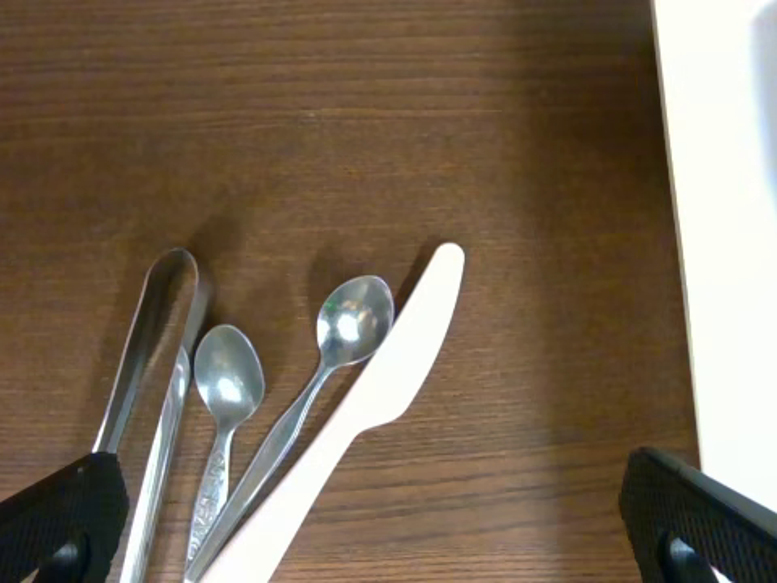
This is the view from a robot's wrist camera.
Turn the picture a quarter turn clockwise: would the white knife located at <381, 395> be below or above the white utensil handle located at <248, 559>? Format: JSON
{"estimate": "below"}
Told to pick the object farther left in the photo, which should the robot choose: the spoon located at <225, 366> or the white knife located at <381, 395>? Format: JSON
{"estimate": "the spoon"}
